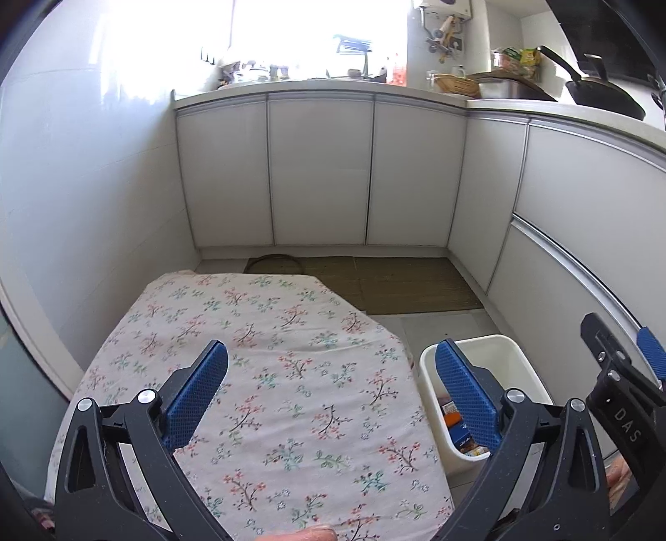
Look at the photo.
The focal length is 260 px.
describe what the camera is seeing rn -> A small kitchen with pale cabinets and a cluttered counter, with a patterned cloth over a surface in front, an open bin beside it and black gripper jaws with blue pads in the foreground.
Work out how far the spot at pixel (344, 224) is from the floral cloth seen at (266, 374). Round it. -> 80 centimetres
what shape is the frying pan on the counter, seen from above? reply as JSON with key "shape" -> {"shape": "round"}
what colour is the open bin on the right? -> It's white.
Judging by depth only, is the floral cloth seen at (266, 374) nearer to the viewer than the spot at pixel (344, 224)? Yes or no? -> yes
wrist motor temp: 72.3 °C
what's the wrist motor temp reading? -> 72.3 °C
